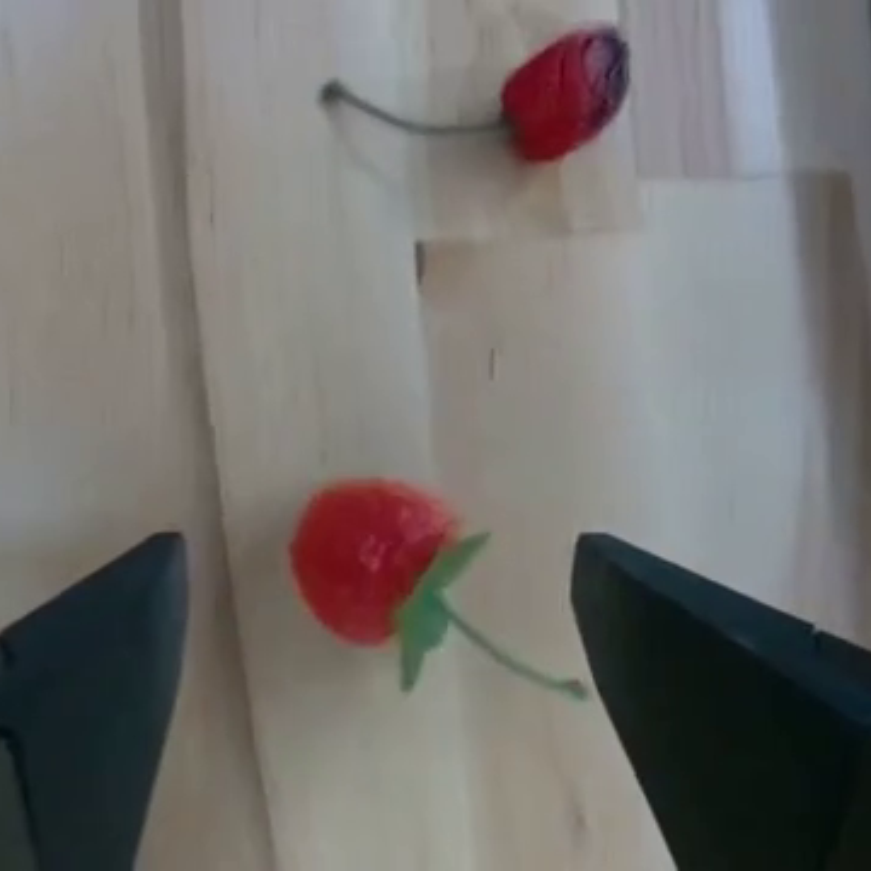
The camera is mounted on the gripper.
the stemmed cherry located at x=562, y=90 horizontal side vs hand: Right
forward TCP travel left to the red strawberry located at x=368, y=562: 6 millimetres
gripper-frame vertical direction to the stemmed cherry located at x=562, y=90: Up
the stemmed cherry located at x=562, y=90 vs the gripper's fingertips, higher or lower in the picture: Higher
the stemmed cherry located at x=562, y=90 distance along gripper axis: 43 millimetres
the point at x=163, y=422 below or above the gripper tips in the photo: Above
